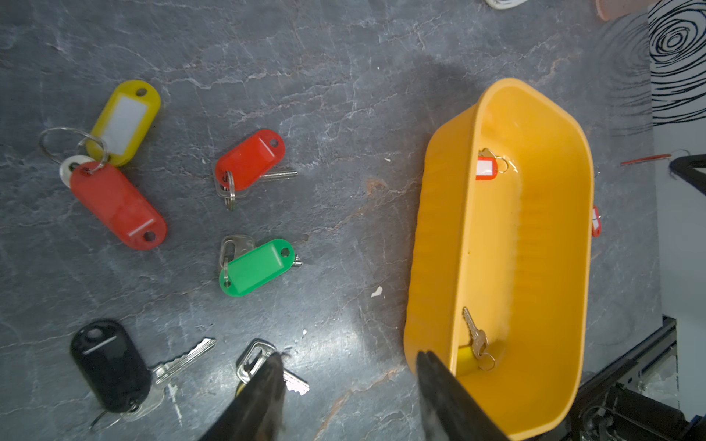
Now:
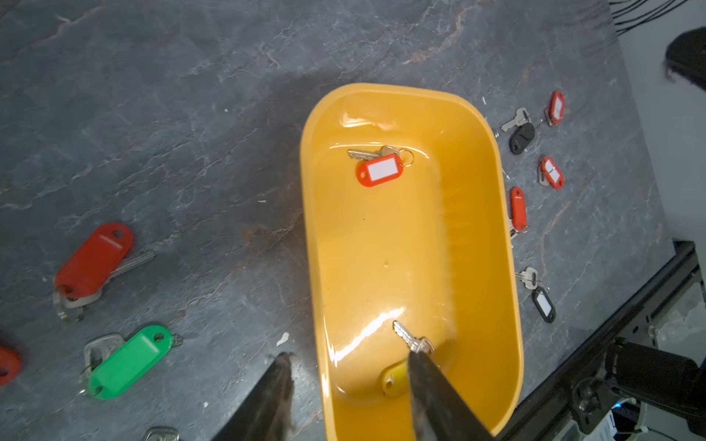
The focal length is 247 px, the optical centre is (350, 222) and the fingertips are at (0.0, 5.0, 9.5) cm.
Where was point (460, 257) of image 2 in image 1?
[526, 266]
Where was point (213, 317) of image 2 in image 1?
[328, 250]
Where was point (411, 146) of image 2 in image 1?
[507, 156]
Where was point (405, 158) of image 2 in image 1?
[500, 165]
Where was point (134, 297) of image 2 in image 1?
[271, 207]
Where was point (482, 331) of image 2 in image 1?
[539, 336]
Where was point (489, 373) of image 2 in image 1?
[543, 374]
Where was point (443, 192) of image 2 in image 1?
[522, 205]
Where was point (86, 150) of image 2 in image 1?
[265, 56]
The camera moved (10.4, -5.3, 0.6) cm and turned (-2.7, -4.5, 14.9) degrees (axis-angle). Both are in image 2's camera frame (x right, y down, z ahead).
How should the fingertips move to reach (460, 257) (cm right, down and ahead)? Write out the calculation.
In image 1: (526, 266)
Lens distortion: small
With the camera's turn undone = (526, 266) rotated by (2.7, 4.5, -14.9) degrees = (561, 205)
Parallax in x = 561 − 460 = 101 px
Pixels from centre = 561 − 350 = 211 px
Depth = (focal length × move right − pixels from centre × move ahead) ÷ parallax = (247 × 10.4 − 211 × 0.6) ÷ 101 = (2568.8 − 126.6) ÷ 101 = 2442.2 ÷ 101 = 24.2 cm
Right of the camera ≈ 10.8 cm
Down from the camera ≈ 3.2 cm
Offset = (right, down, depth) − fingertips = (10.8, 3.2, 24.2) − (0.0, 5.0, 9.5) = (10.8, -1.8, 14.7) cm
If I closed now, would that point be between the fingertips? no
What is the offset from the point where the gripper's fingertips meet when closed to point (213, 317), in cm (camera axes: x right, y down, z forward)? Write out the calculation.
In image 1: (328, 250)
Lens distortion: small
With the camera's turn undone = (328, 250) rotated by (2.7, 4.5, -14.9) degrees = (354, 241)
Parallax in x = 354 − 213 = 141 px
Pixels from centre = 354 − 350 = 4 px
Depth = (focal length × move right − pixels from centre × move ahead) ÷ parallax = (247 × 10.4 − 4 × 0.6) ÷ 141 = (2568.8 − 2.4) ÷ 141 = 2566.4 ÷ 141 = 18.2 cm
Right of the camera ≈ -10.1 cm
Down from the camera ≈ 6.5 cm
Offset = (right, down, depth) − fingertips = (-10.1, 6.5, 18.2) − (0.0, 5.0, 9.5) = (-10.1, 1.5, 8.7) cm
If I closed now, would that point be between the fingertips? no
